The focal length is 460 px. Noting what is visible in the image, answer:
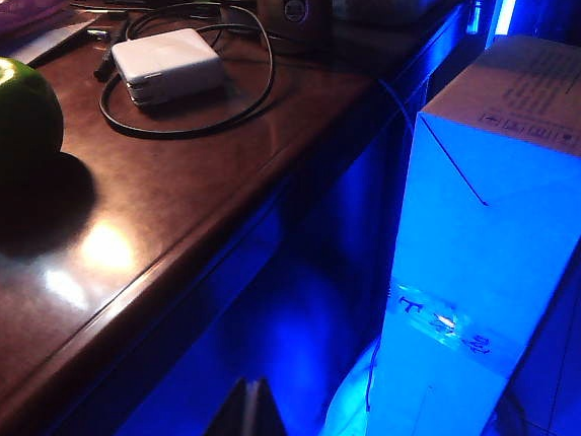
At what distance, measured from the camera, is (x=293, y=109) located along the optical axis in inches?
14.71

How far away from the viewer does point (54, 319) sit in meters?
0.227

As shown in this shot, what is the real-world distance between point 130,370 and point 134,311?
0.031 meters

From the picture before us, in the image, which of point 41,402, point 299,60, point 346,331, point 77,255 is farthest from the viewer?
point 346,331

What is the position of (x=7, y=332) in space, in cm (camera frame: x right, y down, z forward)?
(-13.5, 5.4, 22.3)

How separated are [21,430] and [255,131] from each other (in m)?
0.235

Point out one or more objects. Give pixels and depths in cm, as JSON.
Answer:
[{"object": "apple", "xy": [10, 120], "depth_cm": 27.8}, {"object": "tall cardboard box", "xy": [502, 260], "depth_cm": 32.3}]

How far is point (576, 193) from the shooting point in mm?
265

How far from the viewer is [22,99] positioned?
0.281 metres

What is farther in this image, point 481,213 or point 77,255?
point 481,213

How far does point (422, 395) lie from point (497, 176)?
10.90 inches

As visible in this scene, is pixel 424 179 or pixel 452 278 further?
pixel 452 278

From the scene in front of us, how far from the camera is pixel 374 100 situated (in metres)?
0.405

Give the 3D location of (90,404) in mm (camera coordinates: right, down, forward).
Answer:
(-94, 87, 221)

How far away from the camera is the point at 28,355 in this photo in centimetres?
21.3

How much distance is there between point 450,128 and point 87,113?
11.31 inches

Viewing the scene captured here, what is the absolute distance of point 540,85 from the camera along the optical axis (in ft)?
1.044

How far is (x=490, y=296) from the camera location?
347 mm
